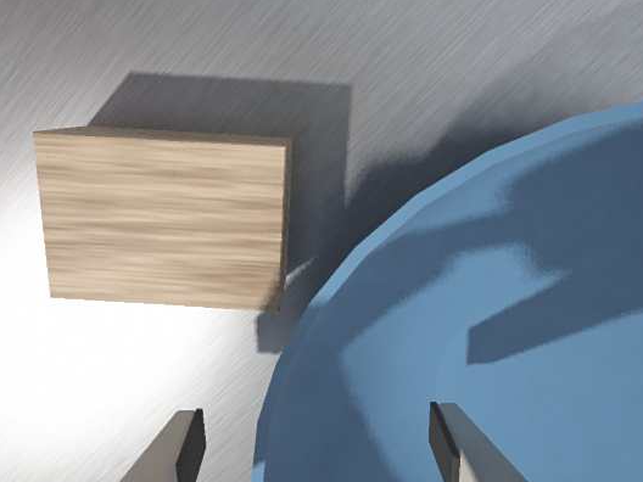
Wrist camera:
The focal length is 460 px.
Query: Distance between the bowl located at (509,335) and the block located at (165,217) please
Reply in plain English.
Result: Straight-line distance, the bowl located at (509,335) to the block located at (165,217): 11.6 cm.
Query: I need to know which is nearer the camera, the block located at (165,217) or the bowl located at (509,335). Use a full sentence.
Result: The block located at (165,217) and the bowl located at (509,335) differ in depth, and the closer of them is the block.
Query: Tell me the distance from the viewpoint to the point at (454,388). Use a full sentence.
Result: Seen from the camera, the point at (454,388) lies at a depth of 16.3 cm.
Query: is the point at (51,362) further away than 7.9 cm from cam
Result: Yes.
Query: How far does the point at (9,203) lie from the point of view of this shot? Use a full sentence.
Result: The distance from the camera to the point at (9,203) is 14.8 cm.
